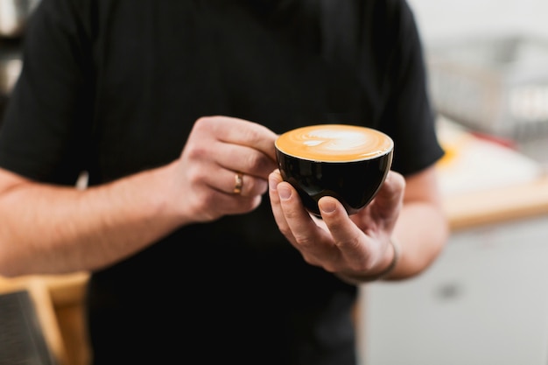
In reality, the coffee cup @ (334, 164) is 9.5 cm wide.
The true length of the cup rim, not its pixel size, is 10.0 cm.
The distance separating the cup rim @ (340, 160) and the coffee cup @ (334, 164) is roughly 0.7 cm.
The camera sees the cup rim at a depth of 82.7 cm.
